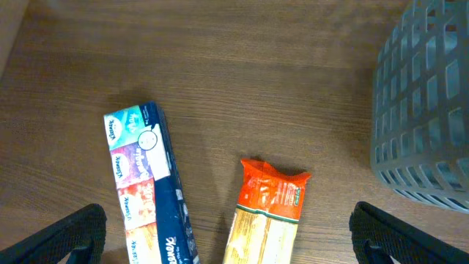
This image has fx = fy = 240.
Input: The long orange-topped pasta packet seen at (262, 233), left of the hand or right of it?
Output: Right
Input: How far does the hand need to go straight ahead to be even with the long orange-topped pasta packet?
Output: 14.2cm
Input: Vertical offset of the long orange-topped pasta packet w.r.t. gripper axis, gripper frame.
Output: Down: 17.4cm
